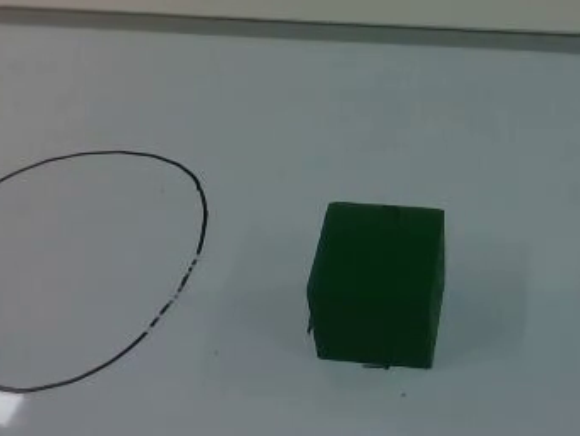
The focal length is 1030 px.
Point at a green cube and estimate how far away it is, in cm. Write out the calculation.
Position in the image: (379, 284)
Edge pixels: (369, 367), (381, 204)
Span in pixels = √((381 − 369)² + (367 − 204)²) = 163 px
Physical span ≈ 6.8 cm
Depth = focal length × physical span / span in pixels = 1030 × 6.8 / 163 = 43.0 cm
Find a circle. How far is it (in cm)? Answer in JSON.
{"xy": [66, 270], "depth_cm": 47.4}
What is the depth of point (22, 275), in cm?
47.3
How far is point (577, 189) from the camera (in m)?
0.495
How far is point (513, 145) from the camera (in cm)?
51.7
